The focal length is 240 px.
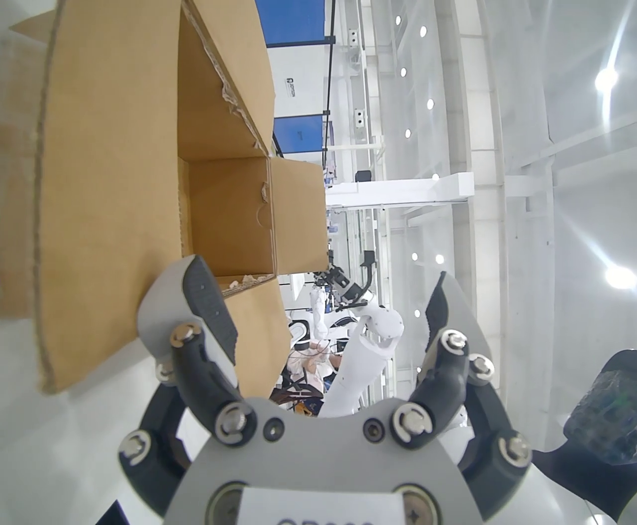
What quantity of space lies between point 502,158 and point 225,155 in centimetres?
551.9

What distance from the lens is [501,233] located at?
4529 mm

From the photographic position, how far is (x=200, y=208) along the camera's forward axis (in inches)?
17.33

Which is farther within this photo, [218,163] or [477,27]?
[477,27]

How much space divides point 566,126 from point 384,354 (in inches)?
191.02

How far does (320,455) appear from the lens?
2.15 inches

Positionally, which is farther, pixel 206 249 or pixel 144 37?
pixel 206 249

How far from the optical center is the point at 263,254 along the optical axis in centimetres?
43.9

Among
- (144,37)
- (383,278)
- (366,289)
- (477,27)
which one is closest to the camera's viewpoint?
(144,37)

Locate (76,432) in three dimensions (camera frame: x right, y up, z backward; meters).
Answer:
(-0.242, -0.166, -0.208)

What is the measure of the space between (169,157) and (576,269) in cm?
506.2

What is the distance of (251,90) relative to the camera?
31.0cm

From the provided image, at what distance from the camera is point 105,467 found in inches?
9.13

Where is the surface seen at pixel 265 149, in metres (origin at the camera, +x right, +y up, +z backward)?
(-0.104, 0.202, -0.419)

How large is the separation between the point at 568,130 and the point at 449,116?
7.442ft

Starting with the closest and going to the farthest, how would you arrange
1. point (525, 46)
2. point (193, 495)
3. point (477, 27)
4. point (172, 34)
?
point (193, 495) < point (172, 34) < point (525, 46) < point (477, 27)

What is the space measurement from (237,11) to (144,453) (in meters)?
0.376

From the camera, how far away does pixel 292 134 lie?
3967 mm

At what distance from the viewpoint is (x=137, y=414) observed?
295 millimetres

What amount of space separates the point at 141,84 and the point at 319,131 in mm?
4307

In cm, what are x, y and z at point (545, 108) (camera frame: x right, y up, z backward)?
(348.3, 243.6, -342.2)

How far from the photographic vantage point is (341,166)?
6.117 meters

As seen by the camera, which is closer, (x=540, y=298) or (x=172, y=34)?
(x=172, y=34)
